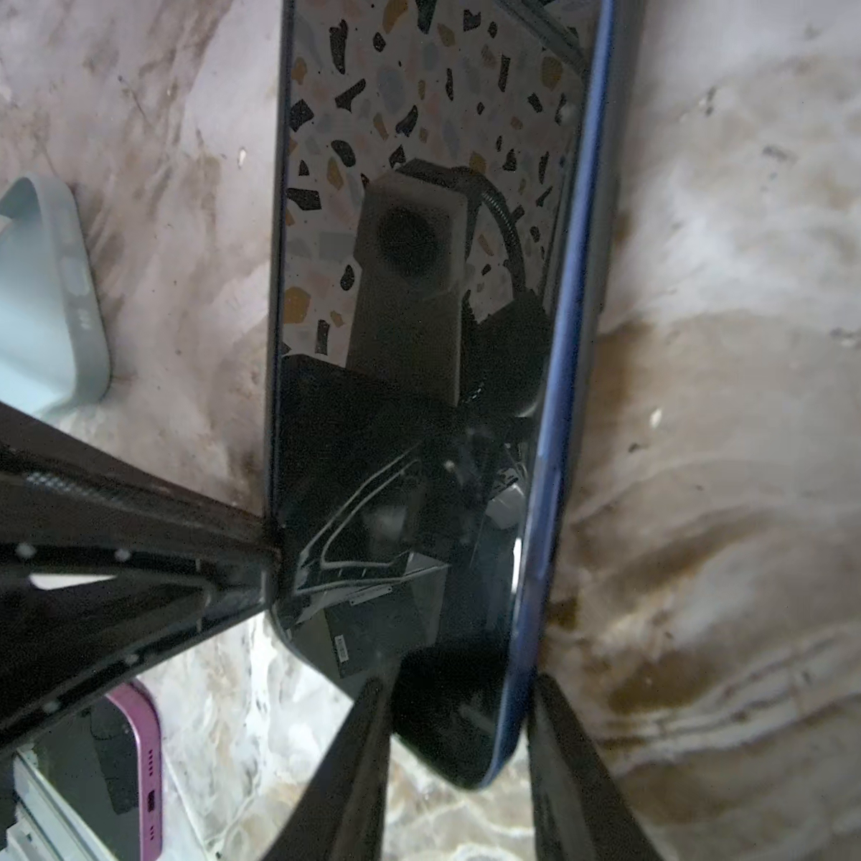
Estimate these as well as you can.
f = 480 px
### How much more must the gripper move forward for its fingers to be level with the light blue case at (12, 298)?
13.6 centimeters

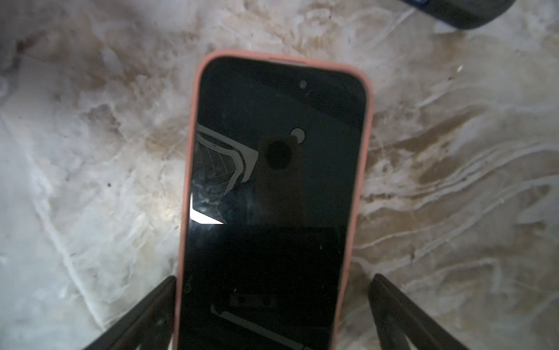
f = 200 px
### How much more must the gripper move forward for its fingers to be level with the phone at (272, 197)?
1.0 centimeters

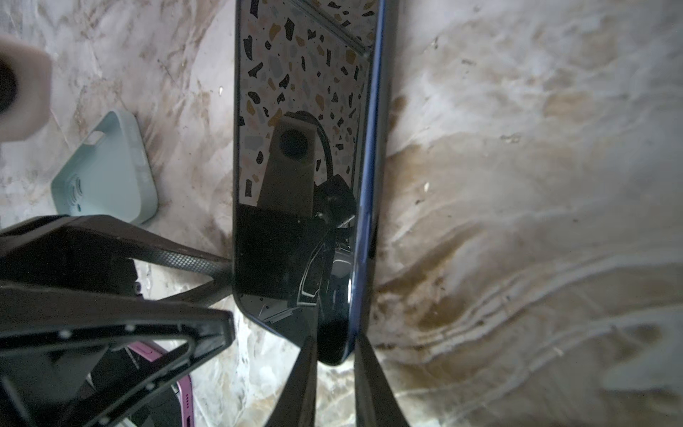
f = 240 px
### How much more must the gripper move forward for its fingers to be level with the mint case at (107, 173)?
12.8 centimeters

